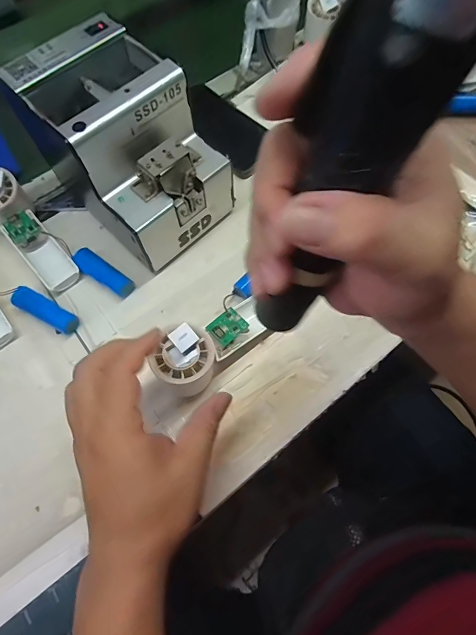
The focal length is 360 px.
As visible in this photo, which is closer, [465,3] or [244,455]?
[465,3]

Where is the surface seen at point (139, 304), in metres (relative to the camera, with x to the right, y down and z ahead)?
(-0.107, -0.014, 0.396)

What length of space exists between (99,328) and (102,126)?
0.634ft

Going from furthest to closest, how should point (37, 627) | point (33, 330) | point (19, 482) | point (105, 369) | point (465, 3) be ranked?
1. point (33, 330)
2. point (19, 482)
3. point (37, 627)
4. point (105, 369)
5. point (465, 3)

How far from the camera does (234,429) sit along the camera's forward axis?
0.335 meters

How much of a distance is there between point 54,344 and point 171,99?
0.872 feet

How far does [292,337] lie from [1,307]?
0.995ft

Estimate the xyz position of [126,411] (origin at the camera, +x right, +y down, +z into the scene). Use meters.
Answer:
(-0.070, 0.059, 0.228)

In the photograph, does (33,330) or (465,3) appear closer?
(465,3)

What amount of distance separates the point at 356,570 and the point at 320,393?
0.549 feet

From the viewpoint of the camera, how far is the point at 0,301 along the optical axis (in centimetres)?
38.2

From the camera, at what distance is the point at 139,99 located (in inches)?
12.28

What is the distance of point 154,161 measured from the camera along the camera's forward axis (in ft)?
1.110

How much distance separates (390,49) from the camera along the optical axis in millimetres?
98

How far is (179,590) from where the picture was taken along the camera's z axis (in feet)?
1.606

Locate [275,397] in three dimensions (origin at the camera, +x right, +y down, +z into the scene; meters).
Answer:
(0.036, 0.077, 0.349)

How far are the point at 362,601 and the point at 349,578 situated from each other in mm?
19

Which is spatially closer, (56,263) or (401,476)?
(56,263)

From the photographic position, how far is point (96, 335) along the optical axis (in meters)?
0.385

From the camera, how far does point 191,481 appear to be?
0.225 m

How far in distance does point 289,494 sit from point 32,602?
25.92 inches

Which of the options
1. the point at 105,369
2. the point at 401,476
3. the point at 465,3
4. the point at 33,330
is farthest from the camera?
the point at 401,476

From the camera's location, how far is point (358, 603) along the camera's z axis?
329 millimetres
